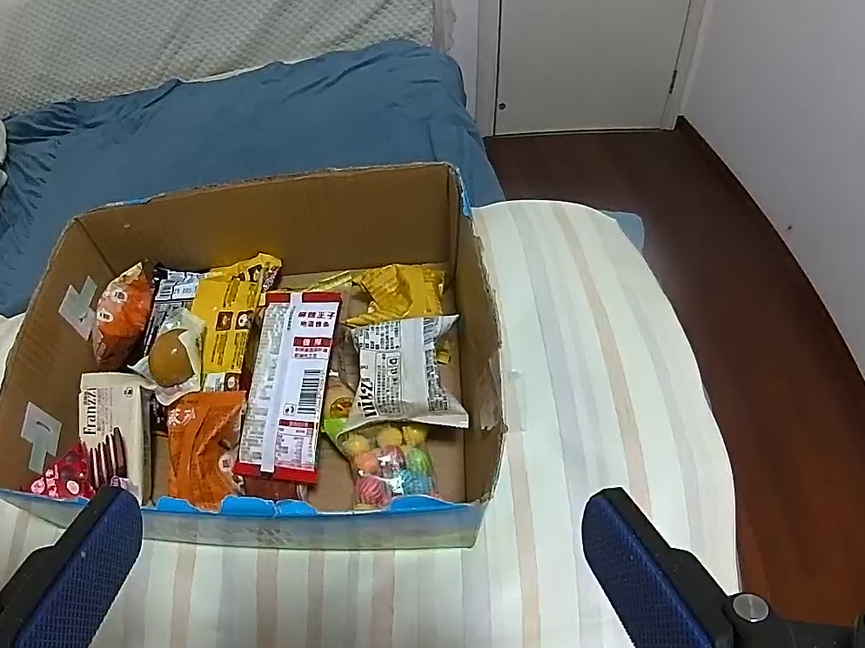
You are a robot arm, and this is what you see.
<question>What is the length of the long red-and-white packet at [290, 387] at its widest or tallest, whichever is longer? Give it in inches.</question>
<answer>5.8 in.</answer>
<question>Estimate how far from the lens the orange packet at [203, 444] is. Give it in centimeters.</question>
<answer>38.2 cm.</answer>
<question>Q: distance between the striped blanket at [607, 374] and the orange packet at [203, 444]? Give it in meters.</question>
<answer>0.326 m.</answer>
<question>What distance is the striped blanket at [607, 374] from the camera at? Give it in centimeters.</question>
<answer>40.9 cm.</answer>
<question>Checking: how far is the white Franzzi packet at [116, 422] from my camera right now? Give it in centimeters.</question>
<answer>39.0 cm.</answer>
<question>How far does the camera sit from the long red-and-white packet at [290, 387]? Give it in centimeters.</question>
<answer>39.8 cm.</answer>
